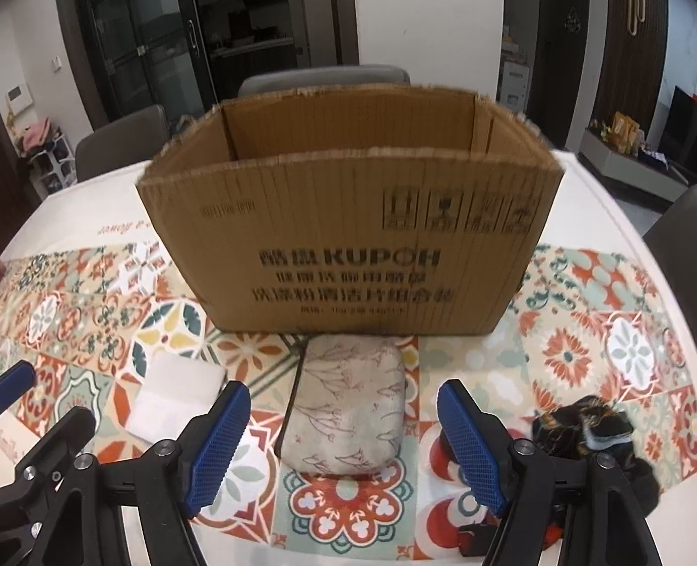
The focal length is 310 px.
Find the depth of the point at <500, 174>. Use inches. 4.9 in, roughly.
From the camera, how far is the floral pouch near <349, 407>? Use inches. 7.4 in or so.
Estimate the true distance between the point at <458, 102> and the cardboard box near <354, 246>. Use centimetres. They're about 17.3 cm apart.
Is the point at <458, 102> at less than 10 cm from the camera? no
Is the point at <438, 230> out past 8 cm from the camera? yes
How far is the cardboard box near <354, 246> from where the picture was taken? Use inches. Roughly 6.5 in from the viewpoint.
